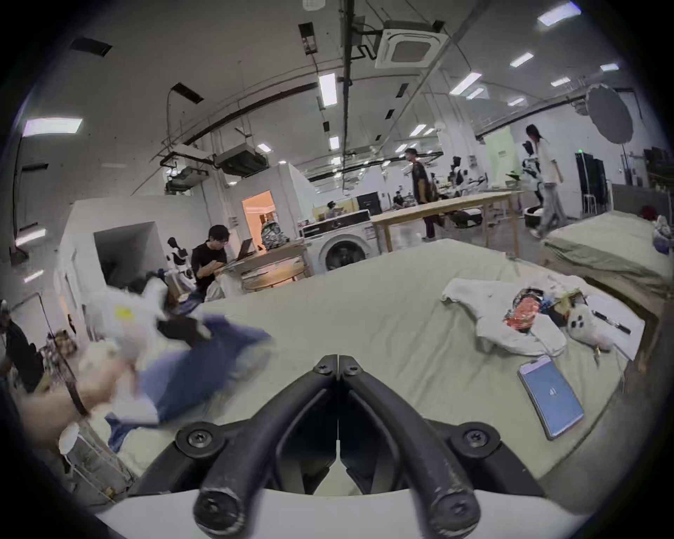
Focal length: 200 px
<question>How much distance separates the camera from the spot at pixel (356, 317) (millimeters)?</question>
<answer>585 millimeters.</answer>
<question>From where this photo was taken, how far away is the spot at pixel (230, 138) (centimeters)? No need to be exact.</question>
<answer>572 centimeters.</answer>
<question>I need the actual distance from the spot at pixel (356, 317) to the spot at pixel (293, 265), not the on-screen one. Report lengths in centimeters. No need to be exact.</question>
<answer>160 centimeters.</answer>
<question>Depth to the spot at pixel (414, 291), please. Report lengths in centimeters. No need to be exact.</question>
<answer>62 centimeters.</answer>
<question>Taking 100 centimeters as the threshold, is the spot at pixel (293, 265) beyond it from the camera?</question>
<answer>Yes.</answer>
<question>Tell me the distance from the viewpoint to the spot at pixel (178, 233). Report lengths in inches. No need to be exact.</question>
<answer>174 inches.</answer>
